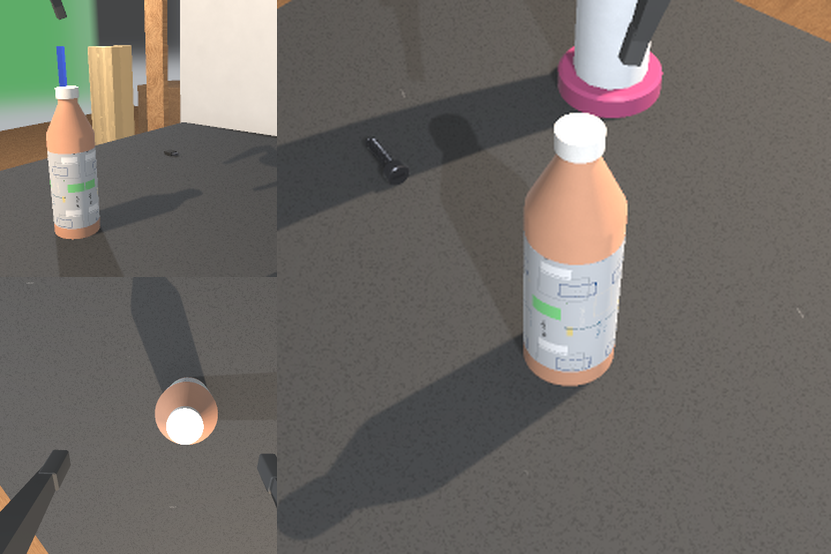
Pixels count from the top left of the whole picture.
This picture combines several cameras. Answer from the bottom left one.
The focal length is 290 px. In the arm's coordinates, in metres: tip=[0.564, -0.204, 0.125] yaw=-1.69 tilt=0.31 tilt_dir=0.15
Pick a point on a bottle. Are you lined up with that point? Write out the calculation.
Bottle: pixel (186, 417)
Going straight down, the gripper lands at: (174, 425)
Offset right in the image ≈ 0.009 m
Offset up in the image ≈ 0.007 m
Image right, in the arm's axes = (cos(yaw), sin(yaw)) = (cos(-1.69), sin(-1.69)) = (-0.119, -0.993)
Image up, in the arm's axes = (-sin(yaw), cos(yaw)) = (0.993, -0.119)
Move = offset right * image right + offset up * image up = 0.009 * (-0.119, -0.993) + 0.007 * (0.993, -0.119) = (0.006, -0.010) m
Goal = tip + move = (0.564, -0.204) + (0.006, -0.010) = (0.570, -0.214) m
Distance to move = sqrt(0.006^2 + (-0.010)^2) = 0.012 m
Lined up (within 0.02 m)? 0.012 < 0.02, so yes
